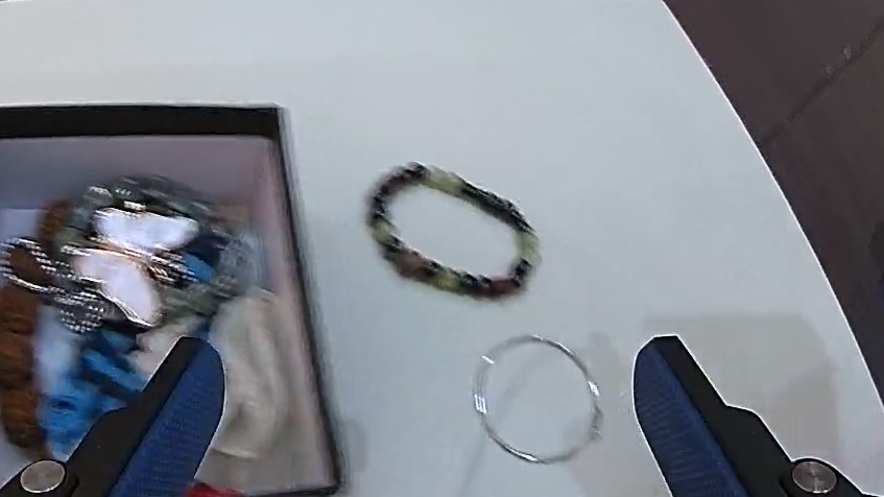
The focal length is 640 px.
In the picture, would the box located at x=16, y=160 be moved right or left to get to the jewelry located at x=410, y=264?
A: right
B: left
A
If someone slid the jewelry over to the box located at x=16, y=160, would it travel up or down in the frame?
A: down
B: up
B
